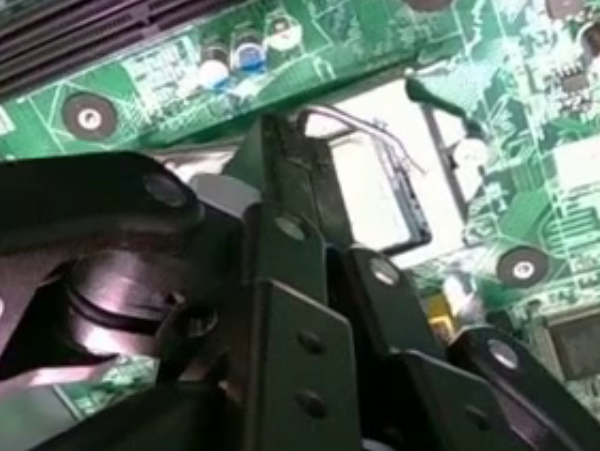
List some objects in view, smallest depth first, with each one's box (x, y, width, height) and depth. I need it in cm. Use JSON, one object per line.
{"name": "cylindrical capacitor", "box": [196, 45, 35, 45], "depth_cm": 17.0}
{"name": "cylindrical capacitor", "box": [231, 34, 36, 41], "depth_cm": 17.3}

